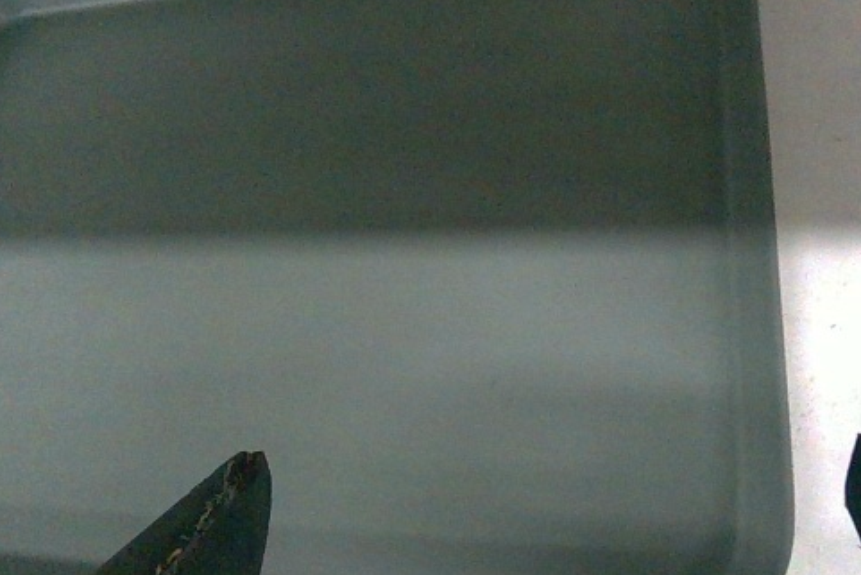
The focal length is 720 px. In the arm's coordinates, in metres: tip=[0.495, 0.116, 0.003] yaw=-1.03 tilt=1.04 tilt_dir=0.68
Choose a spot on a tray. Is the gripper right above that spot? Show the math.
Tray: pixel (353, 224)
Going straight down, the gripper lands at: (602, 556)
Error right in the picture ≈ -0.072 m
Error up in the picture ≈ 0.100 m
Picture right, in the arm's axes = (cos(yaw), sin(yaw)) = (cos(-1.03), sin(-1.03)) = (0.515, -0.857)
Picture up, in the arm's axes = (-sin(yaw), cos(yaw)) = (0.857, 0.515)
Move = error right * picture right + error up * picture up = -0.072 * (0.515, -0.857) + 0.100 * (0.857, 0.515) = (0.049, 0.113) m
Target = tip + move = (0.495, 0.116) + (0.049, 0.113) = (0.544, 0.229) m
Distance to move = sqrt(0.049^2 + 0.113^2) = 0.123 m
Lined up (within 0.02 m)? 0.123 >= 0.02, so no
